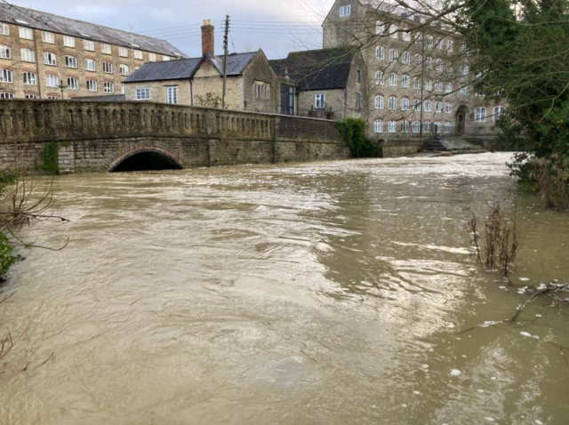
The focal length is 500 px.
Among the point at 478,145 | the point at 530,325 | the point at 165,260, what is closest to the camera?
the point at 530,325

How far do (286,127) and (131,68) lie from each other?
33.6 metres

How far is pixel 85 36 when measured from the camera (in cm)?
5062

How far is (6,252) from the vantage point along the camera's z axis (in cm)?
504

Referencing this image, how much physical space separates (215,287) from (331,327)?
4.97 ft

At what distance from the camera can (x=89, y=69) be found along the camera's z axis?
51.5m

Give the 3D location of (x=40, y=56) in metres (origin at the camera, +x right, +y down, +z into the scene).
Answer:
(-22.76, -14.55, 46.22)

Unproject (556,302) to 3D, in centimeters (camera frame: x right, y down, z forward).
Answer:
(247, 82, 450)

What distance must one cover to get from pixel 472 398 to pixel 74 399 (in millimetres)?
2508

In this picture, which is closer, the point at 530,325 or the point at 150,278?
the point at 530,325

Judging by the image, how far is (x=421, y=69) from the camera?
38.5 ft

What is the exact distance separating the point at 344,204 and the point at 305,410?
8220 mm

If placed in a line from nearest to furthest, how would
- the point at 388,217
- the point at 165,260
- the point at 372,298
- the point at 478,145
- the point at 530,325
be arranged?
the point at 530,325 → the point at 372,298 → the point at 165,260 → the point at 388,217 → the point at 478,145

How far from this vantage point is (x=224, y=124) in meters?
24.7

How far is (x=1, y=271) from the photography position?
5.09m

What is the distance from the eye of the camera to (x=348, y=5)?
44125 mm

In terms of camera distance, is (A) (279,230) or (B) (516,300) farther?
(A) (279,230)

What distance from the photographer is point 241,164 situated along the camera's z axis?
1016 inches

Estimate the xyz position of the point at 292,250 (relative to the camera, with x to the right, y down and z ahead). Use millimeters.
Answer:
(102, 510, 6688)

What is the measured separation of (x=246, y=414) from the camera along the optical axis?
2.98 meters

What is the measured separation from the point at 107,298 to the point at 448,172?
1923cm

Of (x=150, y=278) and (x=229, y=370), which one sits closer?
(x=229, y=370)

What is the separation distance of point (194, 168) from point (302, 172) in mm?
5093
